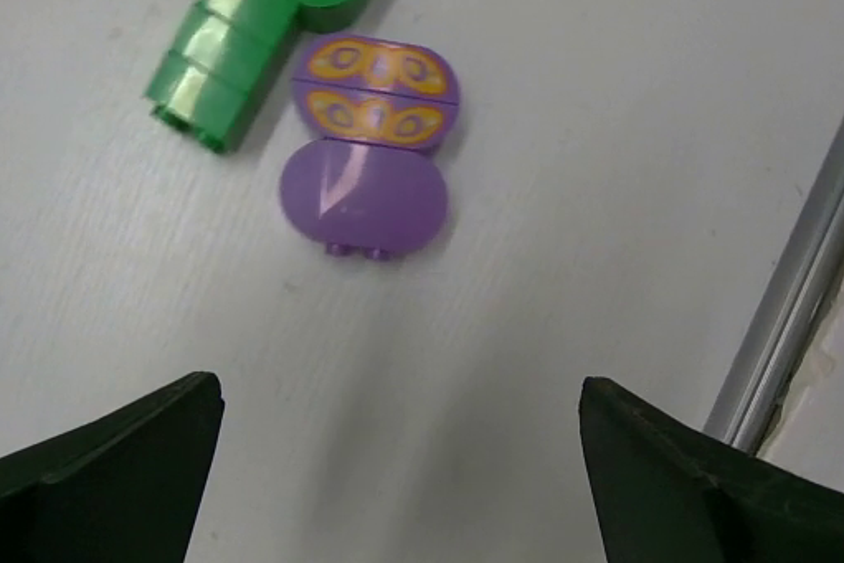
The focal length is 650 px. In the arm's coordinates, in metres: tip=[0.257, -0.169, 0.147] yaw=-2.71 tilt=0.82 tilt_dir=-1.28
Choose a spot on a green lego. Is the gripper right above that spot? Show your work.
Green lego: at (260, 15)
Going straight down, the gripper lands at: (367, 335)
Gap right in the image ~ -0.040 m
Gap up in the image ~ 0.121 m
Image right, in the arm's axes = (cos(yaw), sin(yaw)) = (cos(-2.71), sin(-2.71)) = (-0.908, -0.418)
Image up, in the arm's axes = (-sin(yaw), cos(yaw)) = (0.418, -0.908)
Move = gap right * image right + gap up * image up = -0.040 * (-0.908, -0.418) + 0.121 * (0.418, -0.908) = (0.087, -0.093) m
Target = tip + move = (0.257, -0.169) + (0.087, -0.093) = (0.344, -0.262) m
Distance to move = sqrt(0.087**2 + (-0.093)**2) = 0.127 m
Lined up (within 0.02 m)? 0.127 >= 0.02, so no
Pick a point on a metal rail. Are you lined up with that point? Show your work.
Metal rail: at (838, 213)
Going straight down, the gripper lands at: (367, 335)
Gap right in the image ~ 0.222 m
Gap up in the image ~ 0.055 m
Image right, in the arm's axes = (cos(yaw), sin(yaw)) = (cos(-2.71), sin(-2.71)) = (-0.908, -0.418)
Image up, in the arm's axes = (-sin(yaw), cos(yaw)) = (0.418, -0.908)
Move = gap right * image right + gap up * image up = 0.222 * (-0.908, -0.418) + 0.055 * (0.418, -0.908) = (-0.179, -0.143) m
Target = tip + move = (0.257, -0.169) + (-0.179, -0.143) = (0.078, -0.312) m
Distance to move = sqrt((-0.179)**2 + (-0.143)**2) = 0.229 m
Lined up (within 0.02 m)? 0.229 >= 0.02, so no
